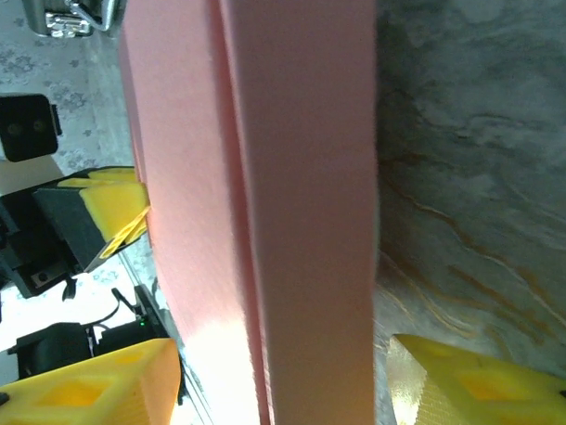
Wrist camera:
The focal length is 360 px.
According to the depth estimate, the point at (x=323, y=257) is 8 cm from the camera.
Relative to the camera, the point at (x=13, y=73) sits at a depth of 56 cm.
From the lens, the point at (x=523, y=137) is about 7 cm away.
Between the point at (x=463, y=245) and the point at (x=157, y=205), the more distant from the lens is the point at (x=157, y=205).
